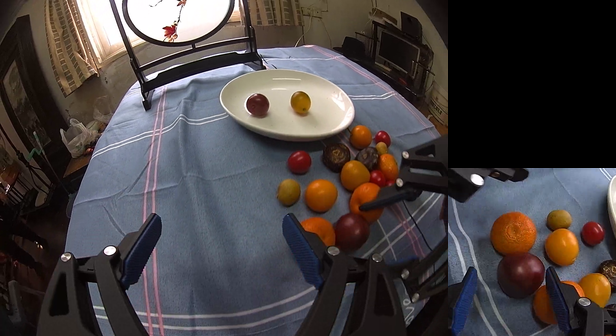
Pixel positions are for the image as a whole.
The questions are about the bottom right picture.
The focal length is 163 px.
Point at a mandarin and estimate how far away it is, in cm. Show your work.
Pixel: (513, 233)
Endpoints: (490, 236), (536, 229)
Span in the image = √((536 − 490)² + (236 − 229)²) = 47 px
Real span ≈ 4.5 cm
Depth = focal length × real span / span in the image = 163 × 4.5 / 47 = 15.6 cm
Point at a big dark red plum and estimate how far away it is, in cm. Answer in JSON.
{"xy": [520, 274], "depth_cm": 12.3}
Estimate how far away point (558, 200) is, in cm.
21.9
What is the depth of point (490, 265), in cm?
15.4
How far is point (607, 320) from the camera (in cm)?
6.5
